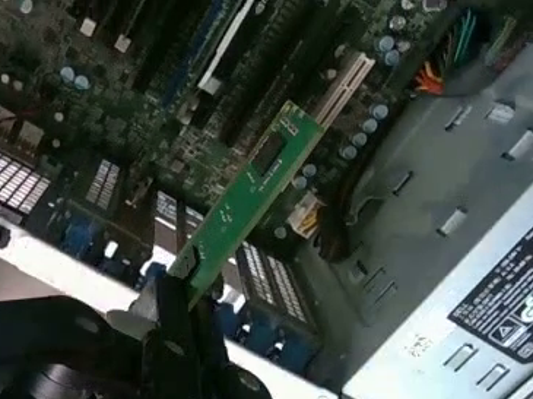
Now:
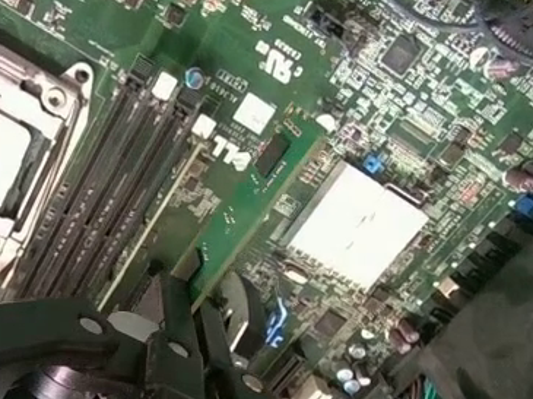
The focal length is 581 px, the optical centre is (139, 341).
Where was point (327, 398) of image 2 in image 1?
[371, 62]
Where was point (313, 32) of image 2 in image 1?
out of view
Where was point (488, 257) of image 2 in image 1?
out of view
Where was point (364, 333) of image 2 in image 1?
[404, 3]
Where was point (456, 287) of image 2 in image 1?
out of view
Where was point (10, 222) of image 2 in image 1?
out of view
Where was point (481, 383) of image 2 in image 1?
out of view
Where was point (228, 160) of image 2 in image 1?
out of view
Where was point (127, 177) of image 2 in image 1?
out of view
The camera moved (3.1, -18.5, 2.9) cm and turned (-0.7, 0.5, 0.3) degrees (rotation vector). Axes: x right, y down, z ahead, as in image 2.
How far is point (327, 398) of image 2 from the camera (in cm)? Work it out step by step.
Match in image 1: (371, 62)
Lens distortion: small
Without the rotation = (371, 62) rotated by (0.7, -0.5, -0.3) degrees = (365, 53)
Shift in y = 53 - 398 = -345 px
Pixels from centre = 53 - 341 = -288 px
Depth = (focal length · move down - pixels from centre · move ahead) / shift = (581 · (-18.5) - (-288) · 2.9) / (-345) = (-10748.5 - (-835.2)) / (-345) = -9913.3 / (-345) = 28.7 cm
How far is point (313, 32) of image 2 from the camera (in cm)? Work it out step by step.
Match in image 1: out of view, so can't triangulate
Estimated depth ≈ 21.5 cm
